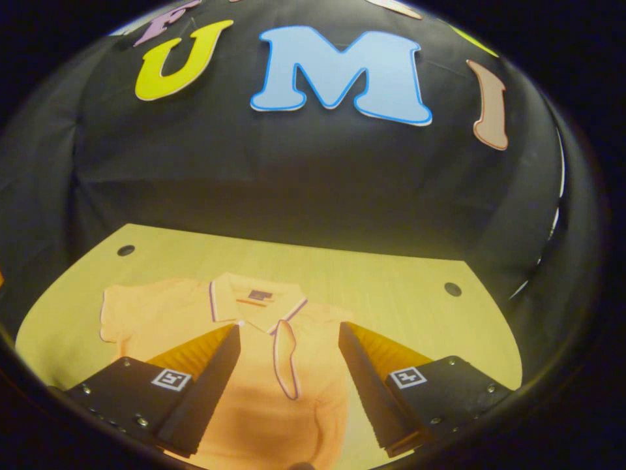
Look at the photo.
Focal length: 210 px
1. Can you tell how far the sleeve located at <132, 313> is from the camera?
9.2 inches
2. I'm wondering how far the sleeve located at <132, 313> is from the worktop located at <392, 287>.
20.1 inches
3. Can you tell me which is farther away, the spot at <373, 380> or the worktop located at <392, 287>?
the worktop located at <392, 287>
4. Which of these two is further from the camera: the spot at <251, 350>, the shirt located at <262, 385>?
the spot at <251, 350>
5. At what distance from the camera does the spot at <214, 336> appear?
4.4 inches
6. dist the spot at <251, 350> to the shirt located at <262, 385>?
2.5 inches
